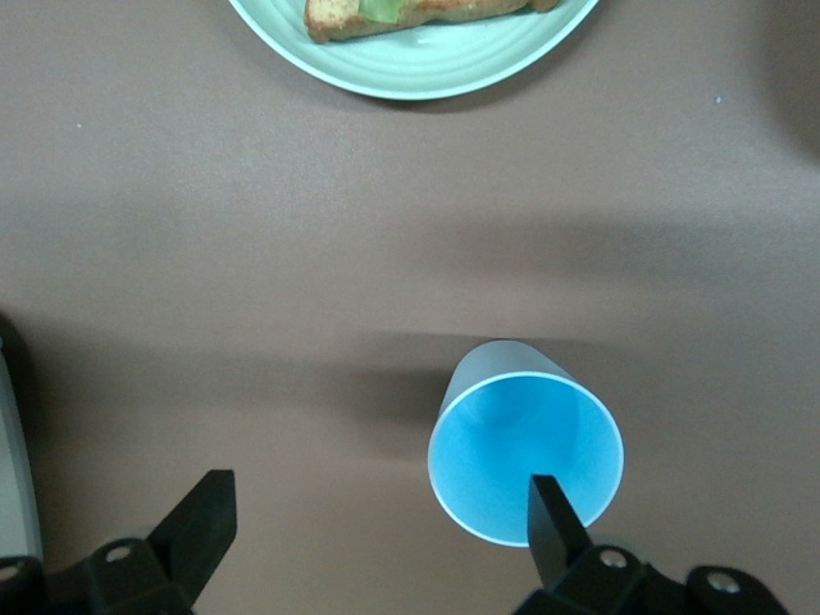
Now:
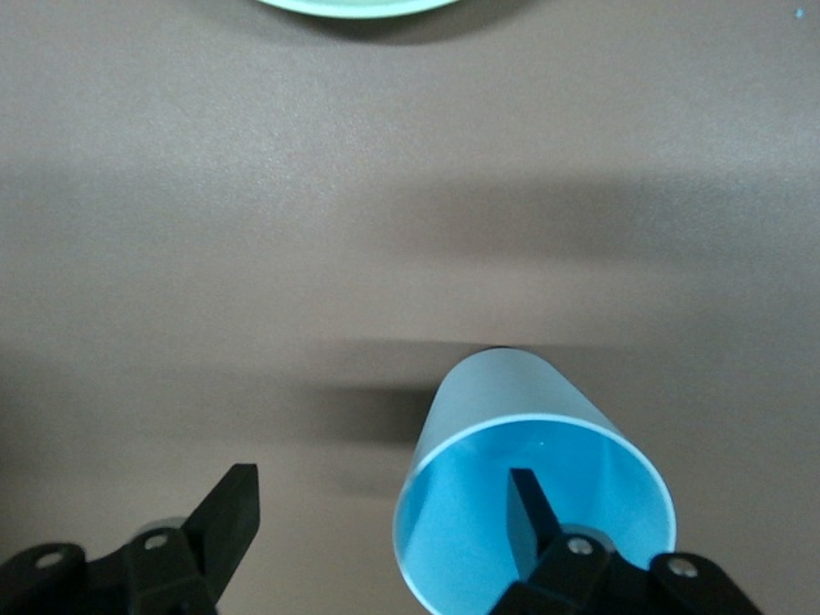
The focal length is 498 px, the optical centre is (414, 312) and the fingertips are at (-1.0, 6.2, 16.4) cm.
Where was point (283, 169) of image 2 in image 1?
[341, 201]
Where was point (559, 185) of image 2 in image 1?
[548, 217]
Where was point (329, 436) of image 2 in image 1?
[366, 407]
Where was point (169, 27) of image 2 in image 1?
[261, 96]
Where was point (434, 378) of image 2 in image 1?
[451, 362]
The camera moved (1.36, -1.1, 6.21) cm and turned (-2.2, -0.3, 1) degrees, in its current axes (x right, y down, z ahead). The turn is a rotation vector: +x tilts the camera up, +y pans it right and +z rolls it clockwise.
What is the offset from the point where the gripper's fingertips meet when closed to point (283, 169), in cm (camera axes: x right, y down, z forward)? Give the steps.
In image 1: (341, 201)
Lens distortion: small
With the camera's turn undone = (341, 201) rotated by (2.2, 0.3, -1) degrees = (341, 182)
Parallax in x = 341 − 283 = 58 px
Pixels from centre = 341 − 414 = -73 px
Depth = (focal length × move right − pixels from centre × move ahead) ÷ parallax = (498 × 1.36 − (-73) × 6.21) ÷ 58 = (677.28 − (-453.33)) ÷ 58 = 1130.61 ÷ 58 = 19.5 cm
Right of the camera = (x − centre x) × depth ÷ focal length = (283 − 414) × 19.5 ÷ 498 = -5.1 cm
Down from the camera = (y − centre y) × depth ÷ focal length = (169 − 312) × 19.5 ÷ 498 = -5.6 cm
Offset = (right, down, depth) − fingertips = (-5.1, -5.6, 19.5) − (-1.0, 6.2, 16.4) = (-4.1, -11.8, 3.1) cm
Between the fingers? no
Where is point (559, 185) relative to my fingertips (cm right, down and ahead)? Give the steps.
In image 1: (548, 217)
Lens distortion: small
With the camera's turn undone = (548, 217) rotated by (2.2, 0.3, -1) degrees = (550, 194)
Parallax in x = 550 − 559 = -9 px, too small to triangulate
Depth ≈ 19.0 cm
Right of the camera = (x − centre x) × depth ÷ focal length = (559 − 414) × 19.0 ÷ 498 = 5.5 cm
Down from the camera = (y − centre y) × depth ÷ focal length = (185 − 312) × 19.0 ÷ 498 = -4.8 cm
Offset = (right, down, depth) − fingertips = (5.5, -4.8, 19.0) − (-1.0, 6.2, 16.4) = (6.5, -11.0, 2.6) cm
Between the fingers? no
